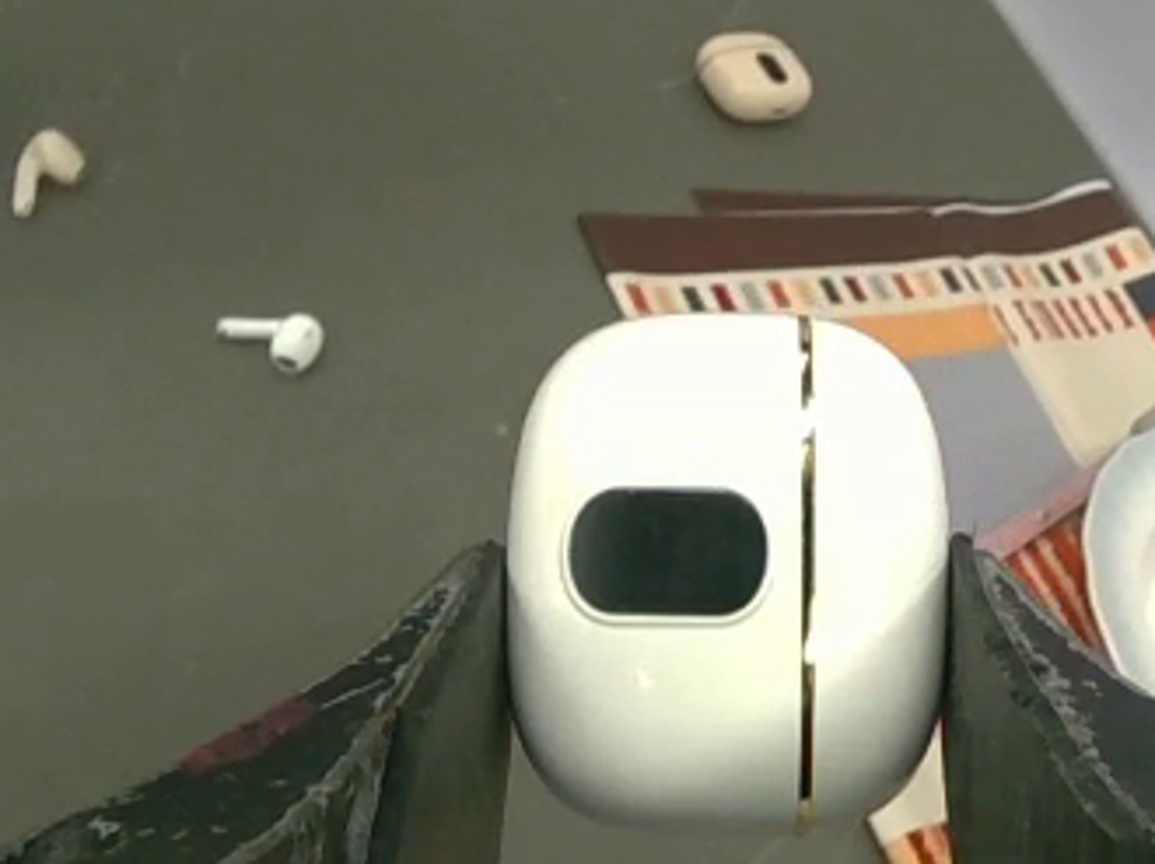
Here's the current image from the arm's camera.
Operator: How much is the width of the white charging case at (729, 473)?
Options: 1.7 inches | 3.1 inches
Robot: 1.7 inches
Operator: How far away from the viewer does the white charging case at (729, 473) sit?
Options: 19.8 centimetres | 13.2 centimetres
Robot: 13.2 centimetres
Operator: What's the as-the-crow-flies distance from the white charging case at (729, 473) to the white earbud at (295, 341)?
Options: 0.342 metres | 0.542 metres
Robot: 0.342 metres
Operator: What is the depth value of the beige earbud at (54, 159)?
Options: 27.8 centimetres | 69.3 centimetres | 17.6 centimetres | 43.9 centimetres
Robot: 43.9 centimetres
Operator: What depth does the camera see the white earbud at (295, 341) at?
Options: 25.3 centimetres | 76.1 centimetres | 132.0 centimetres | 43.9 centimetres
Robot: 43.9 centimetres
